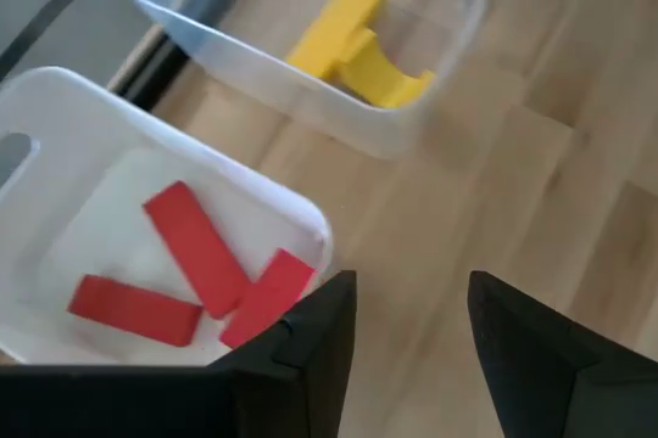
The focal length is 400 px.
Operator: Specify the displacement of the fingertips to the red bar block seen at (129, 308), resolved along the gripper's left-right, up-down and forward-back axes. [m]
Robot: left by 0.164 metres; down by 0.075 metres; forward by 0.108 metres
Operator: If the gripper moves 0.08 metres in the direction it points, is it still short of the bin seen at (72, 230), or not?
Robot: yes
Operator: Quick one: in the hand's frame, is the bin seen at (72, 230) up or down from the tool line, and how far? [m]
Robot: down by 0.040 metres
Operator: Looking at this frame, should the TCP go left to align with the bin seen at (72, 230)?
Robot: yes
